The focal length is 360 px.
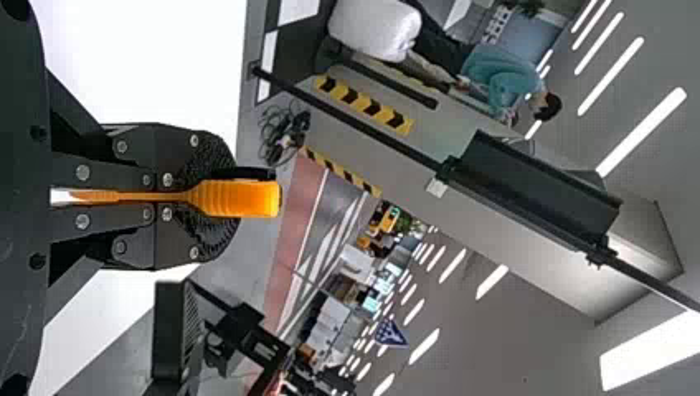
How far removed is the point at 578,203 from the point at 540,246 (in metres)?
1.01

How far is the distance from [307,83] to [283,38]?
0.60 meters

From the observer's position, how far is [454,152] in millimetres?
2524

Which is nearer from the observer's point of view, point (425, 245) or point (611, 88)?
point (611, 88)

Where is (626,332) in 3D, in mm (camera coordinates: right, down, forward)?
(1815, 896, 2329)

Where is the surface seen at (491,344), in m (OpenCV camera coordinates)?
(1.611, 1.692, 4.071)

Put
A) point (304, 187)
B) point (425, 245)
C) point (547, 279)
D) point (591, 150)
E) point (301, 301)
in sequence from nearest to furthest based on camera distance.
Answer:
point (547, 279) → point (304, 187) → point (591, 150) → point (301, 301) → point (425, 245)

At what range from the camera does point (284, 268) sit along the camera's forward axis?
4.89 m

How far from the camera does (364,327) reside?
9.34 metres

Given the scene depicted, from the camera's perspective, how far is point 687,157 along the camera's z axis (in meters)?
2.75

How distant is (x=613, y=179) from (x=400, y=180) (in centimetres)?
244.2

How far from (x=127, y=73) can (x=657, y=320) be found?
288.8cm

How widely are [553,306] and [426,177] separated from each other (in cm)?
190.6

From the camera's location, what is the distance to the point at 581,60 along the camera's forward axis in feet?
24.73

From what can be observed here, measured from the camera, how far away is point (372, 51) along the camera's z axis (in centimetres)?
233.5

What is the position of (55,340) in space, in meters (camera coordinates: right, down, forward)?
(-0.411, 0.202, 0.494)

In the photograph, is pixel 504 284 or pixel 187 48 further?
pixel 504 284

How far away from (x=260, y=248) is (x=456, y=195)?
198.4 cm

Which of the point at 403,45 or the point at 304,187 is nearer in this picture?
the point at 403,45

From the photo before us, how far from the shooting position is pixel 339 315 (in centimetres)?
909.3

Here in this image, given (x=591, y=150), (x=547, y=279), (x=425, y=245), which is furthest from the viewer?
(x=425, y=245)

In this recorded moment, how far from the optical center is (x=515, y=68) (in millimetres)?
2653

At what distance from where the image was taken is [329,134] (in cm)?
278.8
